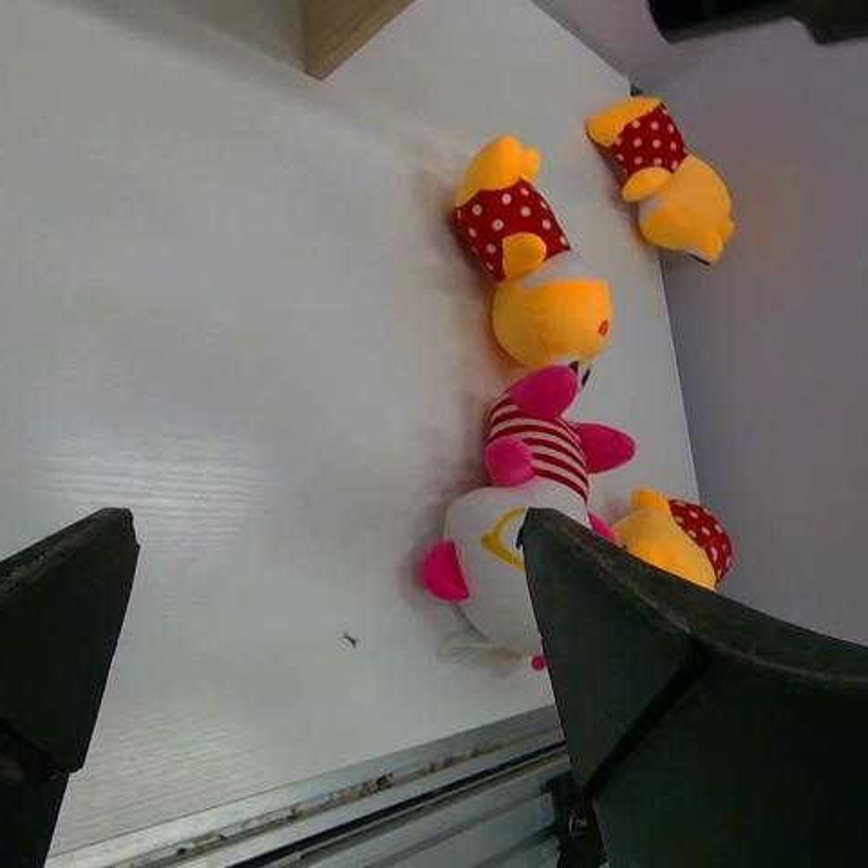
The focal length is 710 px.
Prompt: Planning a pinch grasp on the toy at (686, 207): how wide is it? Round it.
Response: 0.09 m

